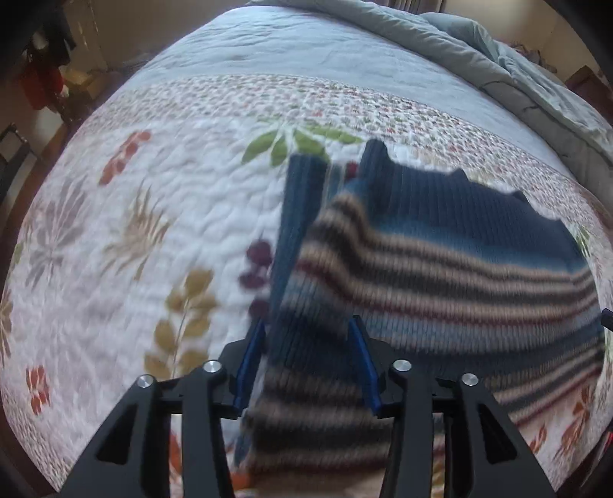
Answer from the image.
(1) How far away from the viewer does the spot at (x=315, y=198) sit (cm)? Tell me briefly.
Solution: The estimated depth of the spot at (x=315, y=198) from the camera is 17.6 cm.
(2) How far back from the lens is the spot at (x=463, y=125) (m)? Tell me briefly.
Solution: The spot at (x=463, y=125) sits 0.307 m from the camera.
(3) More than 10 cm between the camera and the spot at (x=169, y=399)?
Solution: no
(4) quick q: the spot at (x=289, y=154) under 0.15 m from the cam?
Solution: no
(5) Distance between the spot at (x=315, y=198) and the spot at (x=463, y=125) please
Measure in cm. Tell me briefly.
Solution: The distance from the spot at (x=315, y=198) to the spot at (x=463, y=125) is 37.0 cm.
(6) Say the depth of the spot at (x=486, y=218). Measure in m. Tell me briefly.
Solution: The spot at (x=486, y=218) has a depth from the camera of 0.181 m.
